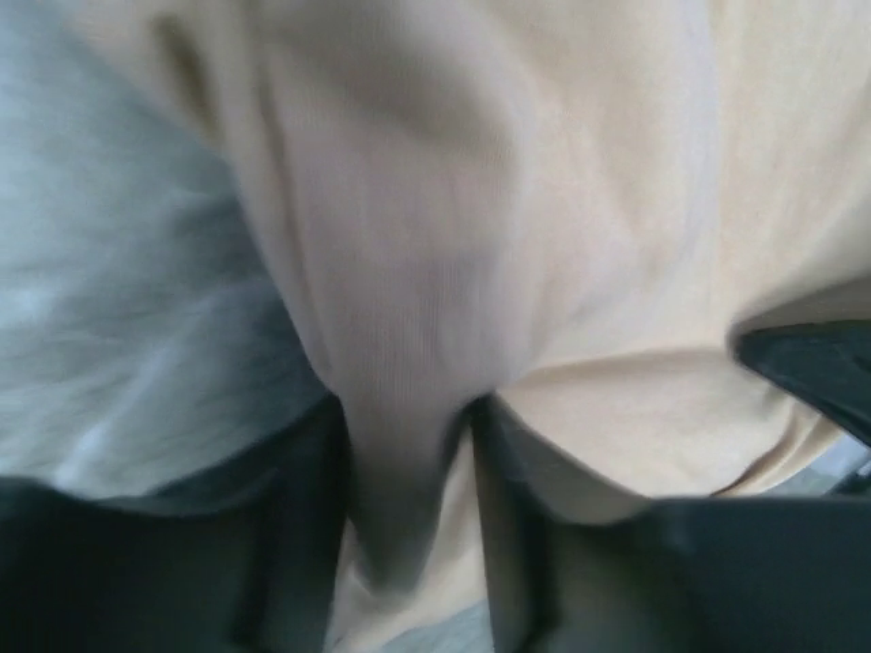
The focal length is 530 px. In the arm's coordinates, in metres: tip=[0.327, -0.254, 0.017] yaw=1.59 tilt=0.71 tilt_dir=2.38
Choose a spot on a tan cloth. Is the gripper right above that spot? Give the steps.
Tan cloth: at (534, 200)
Going straight down, the gripper lands at: (412, 393)
Error right in the picture ≈ 0.025 m
Error up in the picture ≈ 0.053 m
Picture right, in the arm's axes = (cos(yaw), sin(yaw)) = (cos(1.59), sin(1.59)) = (-0.019, 1.000)
Picture up, in the arm's axes = (-sin(yaw), cos(yaw)) = (-1.000, -0.019)
Move = error right × picture right + error up × picture up = 0.025 × (-0.019, 1.000) + 0.053 × (-1.000, -0.019) = (-0.053, 0.024) m
Target = tip + move = (0.327, -0.254) + (-0.053, 0.024) = (0.274, -0.230) m
Distance to move = √((-0.053)² + 0.024²) = 0.058 m
Lined up (within 0.02 m)? 0.058 ≥ 0.02, so no
